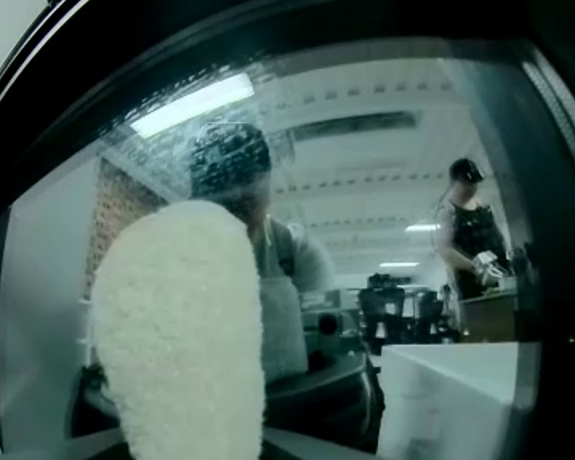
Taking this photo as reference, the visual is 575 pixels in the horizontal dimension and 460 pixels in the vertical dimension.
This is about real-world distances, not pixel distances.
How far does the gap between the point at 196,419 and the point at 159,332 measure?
0.086 feet

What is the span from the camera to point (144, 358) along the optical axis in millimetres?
48

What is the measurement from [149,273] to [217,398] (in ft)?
0.129

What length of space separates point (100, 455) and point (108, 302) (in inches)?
1.81

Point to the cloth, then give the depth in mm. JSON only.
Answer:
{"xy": [181, 355], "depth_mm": 52}

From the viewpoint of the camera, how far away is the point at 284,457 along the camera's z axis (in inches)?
2.09

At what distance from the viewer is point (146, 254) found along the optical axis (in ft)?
0.189

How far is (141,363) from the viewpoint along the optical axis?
48mm

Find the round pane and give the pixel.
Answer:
(407, 178)

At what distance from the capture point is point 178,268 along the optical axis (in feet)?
0.198

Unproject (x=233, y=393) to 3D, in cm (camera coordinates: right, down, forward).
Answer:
(-1.3, 4.4, 5.6)

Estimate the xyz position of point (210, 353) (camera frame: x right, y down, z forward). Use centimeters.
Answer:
(-1.9, 3.2, 5.6)

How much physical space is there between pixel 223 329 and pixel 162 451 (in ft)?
0.131

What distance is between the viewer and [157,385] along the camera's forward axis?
4.7 centimetres

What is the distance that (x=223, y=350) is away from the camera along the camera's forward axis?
0.058 metres

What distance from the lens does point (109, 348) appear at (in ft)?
0.153
